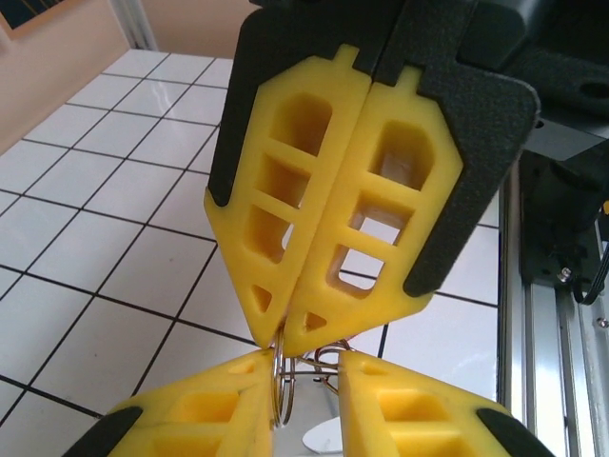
### Measure how far the surface at <228, 266> and the surface at <221, 69> are from each other. (Unit: cm)
68.1

### How far is the surface at <131, 108> from where the picture was taken? (Unit: cm)
61.9

### Work out how far the surface at <214, 331> is from the surface at <131, 108>. (Unit: cm)
44.1

